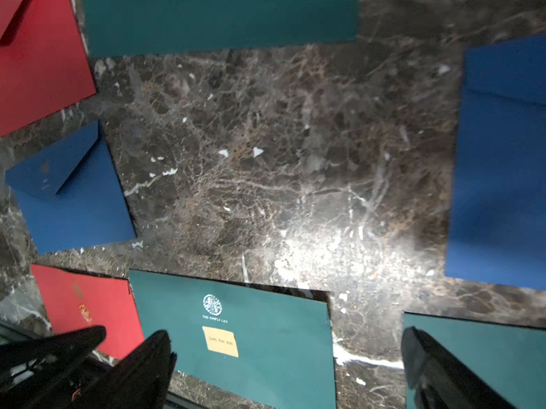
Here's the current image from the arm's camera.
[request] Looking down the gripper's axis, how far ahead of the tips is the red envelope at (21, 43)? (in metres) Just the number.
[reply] 0.210
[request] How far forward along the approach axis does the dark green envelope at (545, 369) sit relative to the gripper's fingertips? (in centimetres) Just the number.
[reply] 1.5
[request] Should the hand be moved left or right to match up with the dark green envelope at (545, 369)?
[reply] right
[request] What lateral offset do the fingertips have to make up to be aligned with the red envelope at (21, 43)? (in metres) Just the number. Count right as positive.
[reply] -0.265
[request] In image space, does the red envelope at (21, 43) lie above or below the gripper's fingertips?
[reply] above
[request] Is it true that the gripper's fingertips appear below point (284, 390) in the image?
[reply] no
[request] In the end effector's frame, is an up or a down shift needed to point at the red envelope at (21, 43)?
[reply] up
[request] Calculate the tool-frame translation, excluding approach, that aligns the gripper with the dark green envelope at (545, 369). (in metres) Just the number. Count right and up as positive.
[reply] 0.140, -0.043
